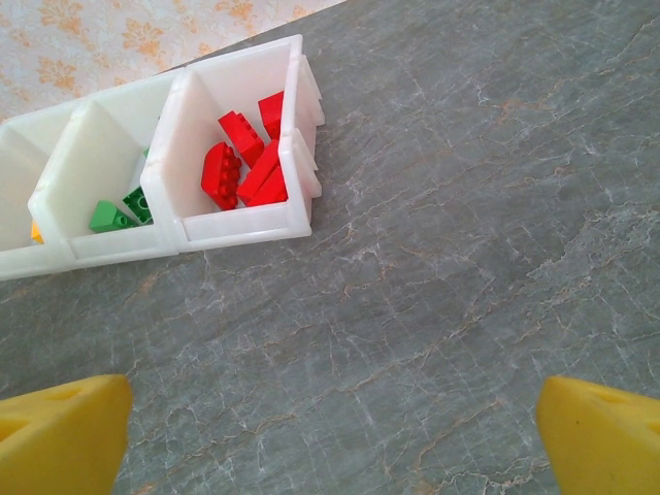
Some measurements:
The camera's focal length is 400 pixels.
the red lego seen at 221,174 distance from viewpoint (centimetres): 36.3
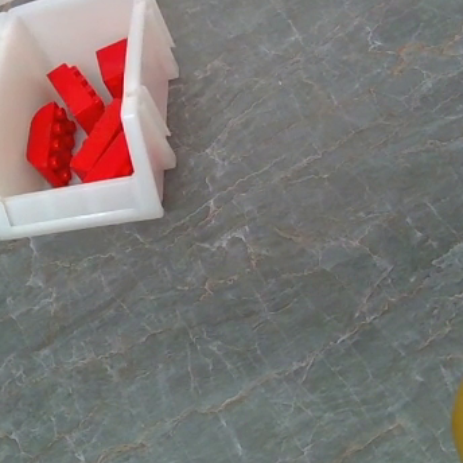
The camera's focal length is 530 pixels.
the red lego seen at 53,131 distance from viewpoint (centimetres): 38.9
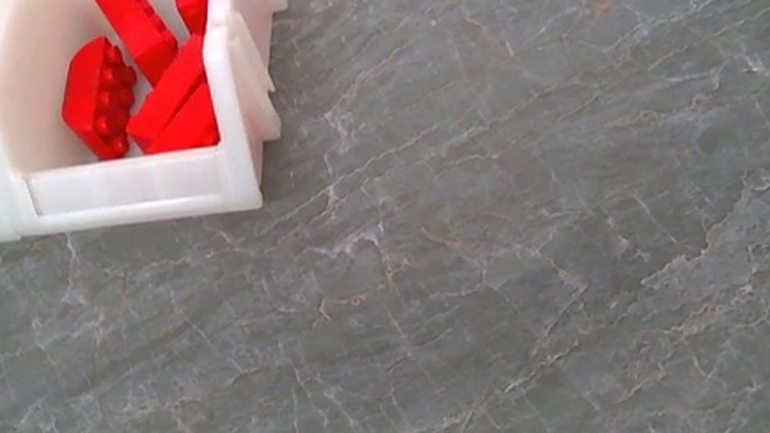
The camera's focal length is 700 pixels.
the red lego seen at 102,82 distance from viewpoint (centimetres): 34.8
